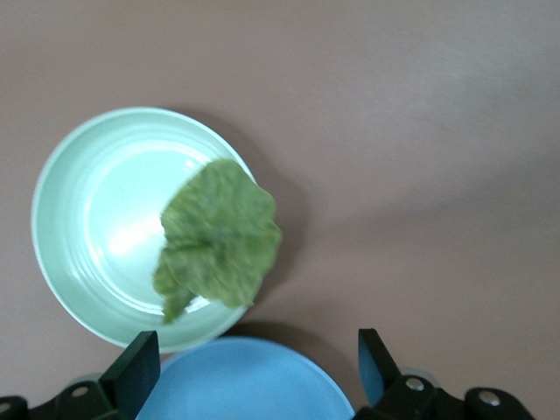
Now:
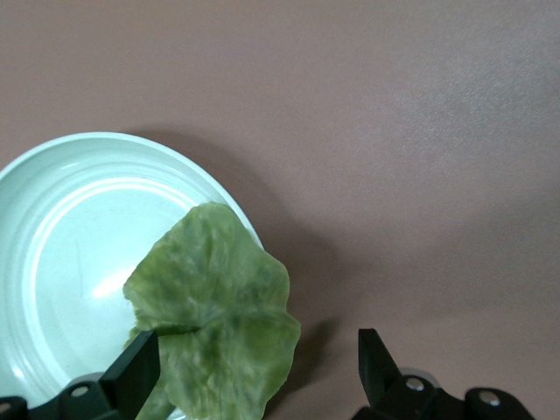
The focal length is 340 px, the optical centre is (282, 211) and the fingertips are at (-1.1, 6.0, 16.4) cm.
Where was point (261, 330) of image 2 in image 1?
[256, 239]
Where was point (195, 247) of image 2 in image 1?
[209, 189]
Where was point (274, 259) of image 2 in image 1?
[265, 192]
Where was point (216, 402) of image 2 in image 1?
[224, 288]
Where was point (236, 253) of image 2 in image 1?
[239, 191]
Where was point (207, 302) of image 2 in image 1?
[218, 225]
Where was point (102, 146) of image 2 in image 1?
[144, 119]
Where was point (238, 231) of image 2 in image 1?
[240, 177]
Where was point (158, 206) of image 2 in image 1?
[181, 161]
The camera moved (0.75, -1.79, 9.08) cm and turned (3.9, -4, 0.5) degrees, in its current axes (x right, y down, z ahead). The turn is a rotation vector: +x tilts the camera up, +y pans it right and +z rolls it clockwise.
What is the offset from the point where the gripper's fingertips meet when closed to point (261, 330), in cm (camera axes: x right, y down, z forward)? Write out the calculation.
Same point in image 1: (256, 239)
Lens distortion: small
With the camera's turn undone = (256, 239) rotated by (-3.9, 4, -0.5) degrees = (280, 262)
Parallax in y = 262 − 330 = -68 px
Pixels from centre = 262 − 211 = 51 px
Depth = (focal length × move down − pixels from centre × move ahead) ÷ parallax = (340 × (-1.79) − 51 × 9.08) ÷ (-68) = (-608.6 − 463.08) ÷ (-68) = -1071.68 ÷ (-68) = 15.8 cm
Right of the camera = (x − centre x) × depth ÷ focal length = (261 − 282) × 15.8 ÷ 340 = -1.0 cm
Down from the camera = (y − centre y) × depth ÷ focal length = (330 − 211) × 15.8 ÷ 340 = 5.5 cm
Offset = (right, down, depth) − fingertips = (-1.0, 5.5, 15.8) − (-1.1, 6.0, 16.4) = (0.1, -0.5, -0.6) cm
Would closing now pinch that exact spot? yes
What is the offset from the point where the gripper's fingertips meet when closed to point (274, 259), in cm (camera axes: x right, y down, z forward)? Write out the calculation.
Same point in image 1: (265, 192)
Lens distortion: small
With the camera's turn undone = (265, 192) rotated by (-3.9, 4, -0.5) degrees = (289, 215)
Parallax in y = 215 − 259 = -44 px
Pixels from centre = 215 − 211 = 4 px
Depth = (focal length × move down − pixels from centre × move ahead) ÷ parallax = (340 × (-1.79) − 4 × 9.08) ÷ (-44) = (-608.6 − 36.32) ÷ (-44) = -644.92 ÷ (-44) = 14.7 cm
Right of the camera = (x − centre x) × depth ÷ focal length = (274 − 282) × 14.7 ÷ 340 = -0.3 cm
Down from the camera = (y − centre y) × depth ÷ focal length = (259 − 211) × 14.7 ÷ 340 = 2.1 cm
Offset = (right, down, depth) − fingertips = (-0.3, 2.1, 14.7) − (-1.1, 6.0, 16.4) = (0.8, -3.9, -1.7) cm
Would closing now pinch that exact spot? no
